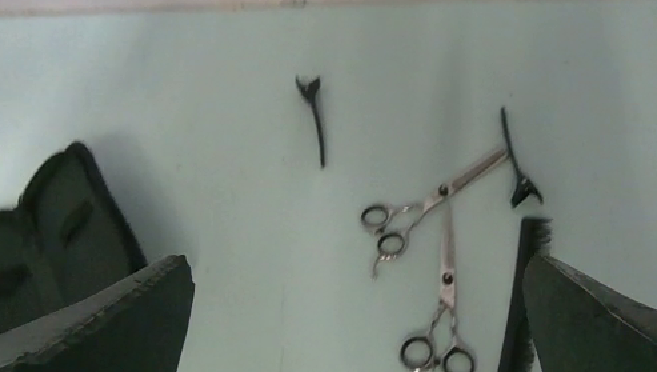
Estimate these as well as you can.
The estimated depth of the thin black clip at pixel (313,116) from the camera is 57 cm.
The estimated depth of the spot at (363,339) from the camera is 42 cm.
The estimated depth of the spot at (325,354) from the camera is 42 cm.
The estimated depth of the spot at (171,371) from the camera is 14 cm.
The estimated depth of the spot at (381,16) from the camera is 65 cm.
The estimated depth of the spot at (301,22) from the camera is 67 cm.
